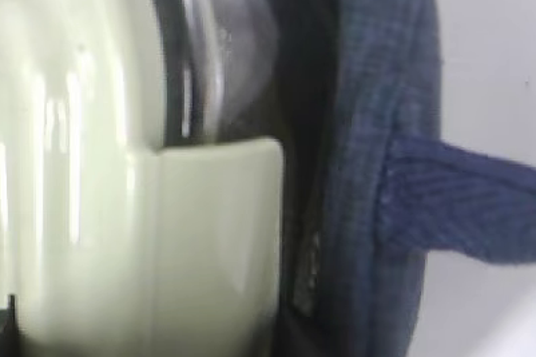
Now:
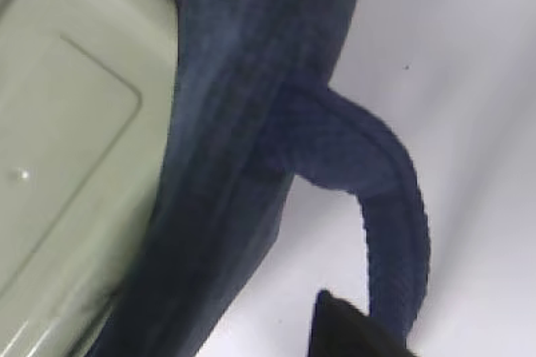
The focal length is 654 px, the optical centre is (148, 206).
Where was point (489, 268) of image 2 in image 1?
out of view
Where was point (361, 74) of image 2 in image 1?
[481, 100]
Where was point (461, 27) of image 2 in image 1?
out of view
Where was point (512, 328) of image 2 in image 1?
out of view
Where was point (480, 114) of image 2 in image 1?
out of view
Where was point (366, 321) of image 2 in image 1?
on the gripper
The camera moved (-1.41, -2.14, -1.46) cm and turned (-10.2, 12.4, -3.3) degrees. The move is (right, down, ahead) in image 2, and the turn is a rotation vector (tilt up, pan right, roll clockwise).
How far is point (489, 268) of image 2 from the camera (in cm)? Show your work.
Match in image 1: out of view, so can't triangulate
Depth by eye ≈ 23.1 cm
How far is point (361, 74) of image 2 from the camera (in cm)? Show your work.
Match in image 1: (481, 100)
Lens distortion: small
With the camera's turn undone = (481, 100) rotated by (10.2, -12.4, 3.3) degrees = (336, 5)
Disparity in y = 5 - 74 = -69 px
Pixels from centre = 5 - 206 = -201 px
Depth = (focal length × move down - pixels from centre × move ahead) / disparity = (654 × (-2.14) - (-201) × (-1.46)) / (-69) = (-1399.56 - 293.46) / (-69) = -1693.02 / (-69) = 24.5 cm
